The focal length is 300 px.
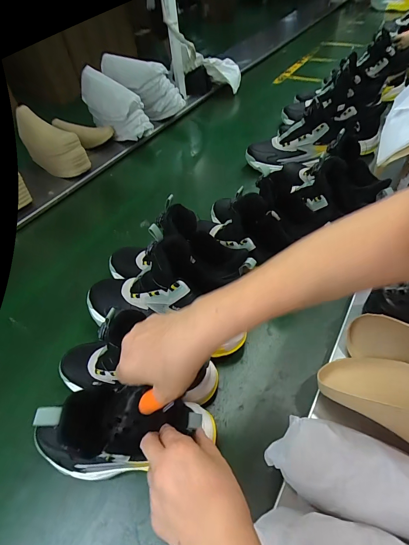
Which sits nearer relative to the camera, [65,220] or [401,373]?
[401,373]

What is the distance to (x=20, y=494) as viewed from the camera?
0.41 meters

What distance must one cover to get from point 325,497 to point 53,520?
34.4 centimetres

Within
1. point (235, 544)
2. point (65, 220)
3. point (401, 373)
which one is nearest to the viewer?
point (235, 544)

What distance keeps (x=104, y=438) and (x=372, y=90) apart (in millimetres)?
1122

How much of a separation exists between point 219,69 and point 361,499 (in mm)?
1443

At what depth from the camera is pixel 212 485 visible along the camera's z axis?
0.773 feet

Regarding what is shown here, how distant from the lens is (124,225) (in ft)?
2.50

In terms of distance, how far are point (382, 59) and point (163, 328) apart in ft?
3.99

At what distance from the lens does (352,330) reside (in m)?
0.47

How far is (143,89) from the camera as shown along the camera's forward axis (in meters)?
0.98

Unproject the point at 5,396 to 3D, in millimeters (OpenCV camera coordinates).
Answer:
(-355, 223, 532)

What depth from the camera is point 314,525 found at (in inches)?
12.15

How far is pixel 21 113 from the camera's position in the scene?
873 mm

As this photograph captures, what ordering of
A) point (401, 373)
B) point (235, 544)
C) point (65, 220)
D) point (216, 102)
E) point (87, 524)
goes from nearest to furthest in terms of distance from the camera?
point (235, 544)
point (87, 524)
point (401, 373)
point (65, 220)
point (216, 102)

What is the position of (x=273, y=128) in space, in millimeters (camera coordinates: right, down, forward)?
(271, -568, 1175)

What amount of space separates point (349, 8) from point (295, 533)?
2.68 meters

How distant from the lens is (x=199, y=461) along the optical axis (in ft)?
0.83

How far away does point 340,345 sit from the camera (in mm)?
492

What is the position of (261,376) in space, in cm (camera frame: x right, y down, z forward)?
(9.5, 17.4, 49.7)

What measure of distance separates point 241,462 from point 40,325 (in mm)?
463

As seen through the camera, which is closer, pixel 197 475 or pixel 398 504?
pixel 197 475

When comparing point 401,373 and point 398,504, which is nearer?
point 398,504
